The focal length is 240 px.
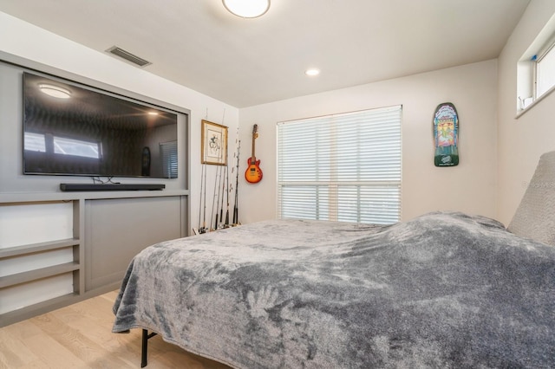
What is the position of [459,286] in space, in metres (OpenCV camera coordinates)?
(0.56, 0.31, 0.73)

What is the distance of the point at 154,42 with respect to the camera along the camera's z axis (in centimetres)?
225

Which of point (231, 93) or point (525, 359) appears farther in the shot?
point (231, 93)

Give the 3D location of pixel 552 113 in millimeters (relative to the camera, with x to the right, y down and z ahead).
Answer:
(1665, -427, 1438)

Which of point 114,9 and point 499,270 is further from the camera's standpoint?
point 114,9

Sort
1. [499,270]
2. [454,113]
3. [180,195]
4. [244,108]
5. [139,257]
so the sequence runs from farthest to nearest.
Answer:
[244,108] → [180,195] → [454,113] → [139,257] → [499,270]

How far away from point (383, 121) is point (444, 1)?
1.50 m

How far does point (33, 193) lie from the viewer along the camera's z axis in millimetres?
1957

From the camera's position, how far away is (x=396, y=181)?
9.94 feet

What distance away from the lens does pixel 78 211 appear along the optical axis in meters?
2.22

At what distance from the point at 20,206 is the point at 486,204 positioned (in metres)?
4.45

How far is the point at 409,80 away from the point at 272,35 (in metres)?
1.84

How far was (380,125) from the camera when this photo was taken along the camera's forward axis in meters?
3.13

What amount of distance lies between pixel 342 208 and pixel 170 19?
2851mm

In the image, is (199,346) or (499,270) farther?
(199,346)

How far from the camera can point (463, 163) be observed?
8.67 ft

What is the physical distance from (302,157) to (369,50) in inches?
67.7

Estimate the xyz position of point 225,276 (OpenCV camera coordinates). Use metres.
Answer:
(-0.24, 0.42, 1.08)

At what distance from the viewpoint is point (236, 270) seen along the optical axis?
1081mm

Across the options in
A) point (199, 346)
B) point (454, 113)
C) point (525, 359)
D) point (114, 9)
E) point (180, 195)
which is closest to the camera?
point (525, 359)

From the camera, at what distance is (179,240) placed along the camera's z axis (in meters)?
1.56

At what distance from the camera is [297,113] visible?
12.2 feet

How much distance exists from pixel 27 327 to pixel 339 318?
95.0 inches
